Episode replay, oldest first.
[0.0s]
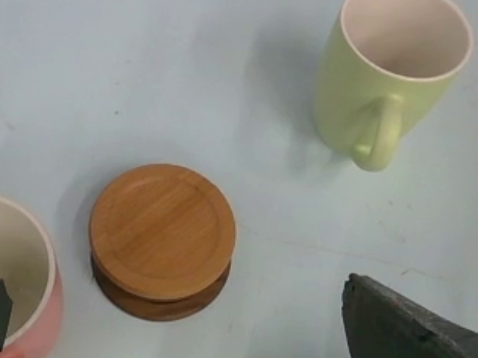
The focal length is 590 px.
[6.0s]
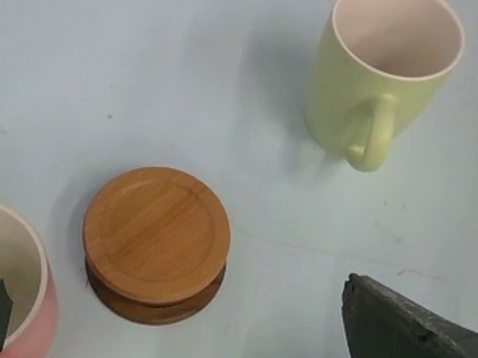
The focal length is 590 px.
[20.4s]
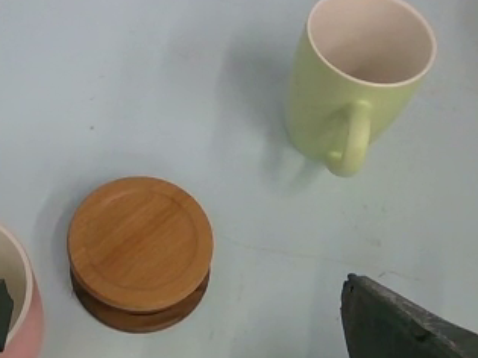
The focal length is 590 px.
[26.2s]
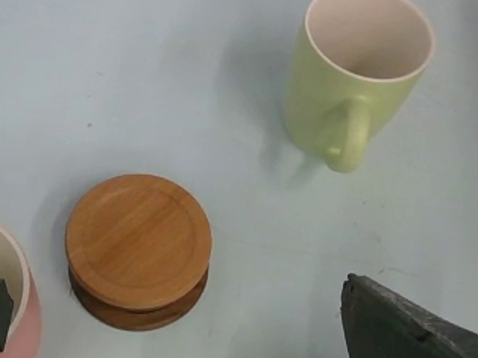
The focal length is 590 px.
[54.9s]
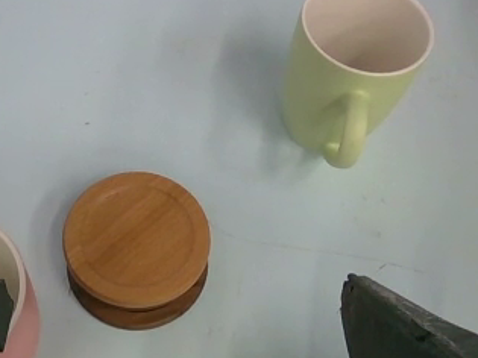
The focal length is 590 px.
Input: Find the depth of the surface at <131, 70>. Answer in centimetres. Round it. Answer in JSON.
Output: {"value_cm": 46}
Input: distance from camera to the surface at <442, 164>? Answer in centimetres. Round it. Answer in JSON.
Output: {"value_cm": 45}
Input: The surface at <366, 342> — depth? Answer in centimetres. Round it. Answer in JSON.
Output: {"value_cm": 13}
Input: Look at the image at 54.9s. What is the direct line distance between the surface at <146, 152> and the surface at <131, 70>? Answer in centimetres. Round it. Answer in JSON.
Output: {"value_cm": 8}
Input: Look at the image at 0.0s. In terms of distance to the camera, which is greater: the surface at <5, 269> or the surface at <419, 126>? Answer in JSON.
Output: {"value": "surface at <419, 126>"}
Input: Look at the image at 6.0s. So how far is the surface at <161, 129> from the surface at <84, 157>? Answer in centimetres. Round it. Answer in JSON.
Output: {"value_cm": 6}
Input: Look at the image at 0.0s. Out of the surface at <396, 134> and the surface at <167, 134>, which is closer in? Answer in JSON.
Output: {"value": "surface at <396, 134>"}
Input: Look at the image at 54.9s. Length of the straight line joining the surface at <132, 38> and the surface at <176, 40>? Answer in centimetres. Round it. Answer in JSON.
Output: {"value_cm": 4}
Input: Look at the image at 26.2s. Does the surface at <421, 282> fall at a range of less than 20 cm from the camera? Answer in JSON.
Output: {"value": false}
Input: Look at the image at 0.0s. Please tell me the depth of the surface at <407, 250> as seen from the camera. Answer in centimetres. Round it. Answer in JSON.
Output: {"value_cm": 41}
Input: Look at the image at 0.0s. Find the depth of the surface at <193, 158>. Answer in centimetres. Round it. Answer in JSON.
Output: {"value_cm": 43}
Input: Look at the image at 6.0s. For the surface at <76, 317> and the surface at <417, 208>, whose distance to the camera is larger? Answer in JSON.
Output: {"value": "surface at <417, 208>"}
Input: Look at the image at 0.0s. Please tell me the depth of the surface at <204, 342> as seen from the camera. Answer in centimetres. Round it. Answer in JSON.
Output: {"value_cm": 36}
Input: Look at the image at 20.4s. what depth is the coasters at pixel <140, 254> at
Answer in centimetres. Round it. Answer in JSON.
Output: {"value_cm": 36}
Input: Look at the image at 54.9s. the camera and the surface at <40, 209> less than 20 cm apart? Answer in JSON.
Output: {"value": false}
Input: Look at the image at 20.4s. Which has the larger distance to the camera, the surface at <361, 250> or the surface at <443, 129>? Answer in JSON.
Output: {"value": "surface at <443, 129>"}
